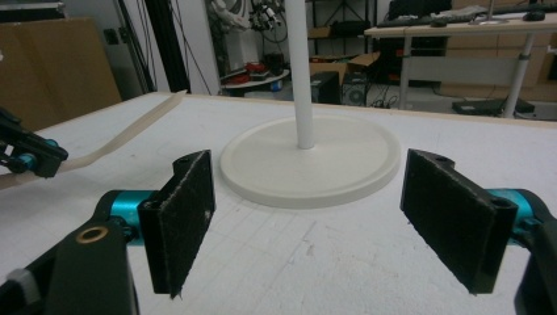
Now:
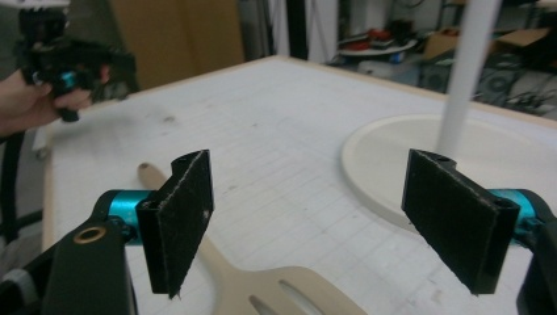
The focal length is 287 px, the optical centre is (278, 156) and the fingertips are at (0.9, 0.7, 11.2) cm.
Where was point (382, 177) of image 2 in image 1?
[261, 173]
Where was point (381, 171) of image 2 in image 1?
[258, 167]
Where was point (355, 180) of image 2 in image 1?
[234, 179]
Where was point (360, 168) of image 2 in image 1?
[239, 169]
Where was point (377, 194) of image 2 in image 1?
[257, 187]
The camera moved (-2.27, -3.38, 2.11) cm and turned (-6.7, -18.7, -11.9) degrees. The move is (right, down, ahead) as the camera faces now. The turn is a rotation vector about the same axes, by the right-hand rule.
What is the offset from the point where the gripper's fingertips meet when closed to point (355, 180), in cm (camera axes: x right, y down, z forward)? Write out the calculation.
Same point in image 1: (234, 179)
Lens distortion: small
Without the rotation = (234, 179) rotated by (6.7, 18.7, 11.9) degrees = (328, 146)
Parallax in y = 146 − 180 = -34 px
Pixels from centre = 146 − 156 = -10 px
Depth = (focal length × move down − pixels from centre × move ahead) ÷ parallax = (287 × (-3.38) − (-10) × 2.11) ÷ (-34) = (-970.06 − (-21.1)) ÷ (-34) = -948.96 ÷ (-34) = 27.9 cm
Right of the camera = (x − centre x) × depth ÷ focal length = (355 − 278) × 27.9 ÷ 287 = 7.5 cm
Down from the camera = (y − centre y) × depth ÷ focal length = (180 − 156) × 27.9 ÷ 287 = 2.3 cm
From the fingertips = (right, down, depth) − fingertips = (7.5, 2.3, 27.9) − (0.9, 0.7, 11.2) = (6.6, 1.6, 16.7) cm
Between the fingers? no
